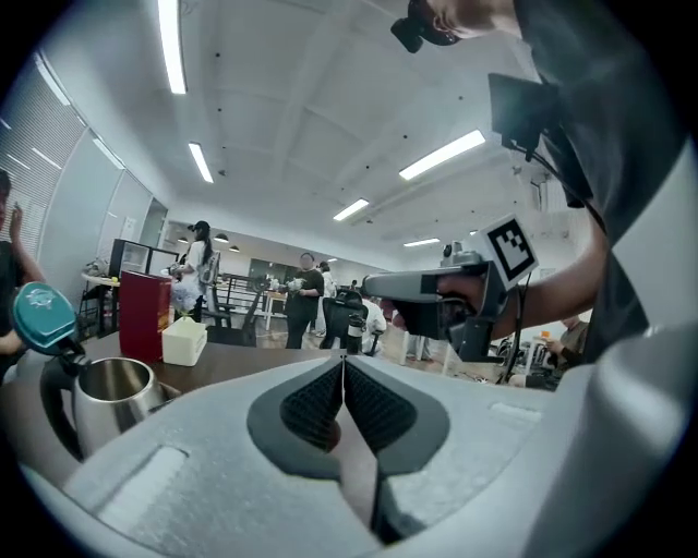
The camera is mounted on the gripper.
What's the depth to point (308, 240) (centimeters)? 491.9 cm
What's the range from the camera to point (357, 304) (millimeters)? 1497 mm
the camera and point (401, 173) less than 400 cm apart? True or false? True
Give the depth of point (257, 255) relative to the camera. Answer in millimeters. 4561 mm
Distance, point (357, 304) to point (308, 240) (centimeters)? 388.7 cm
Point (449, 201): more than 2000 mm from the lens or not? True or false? True
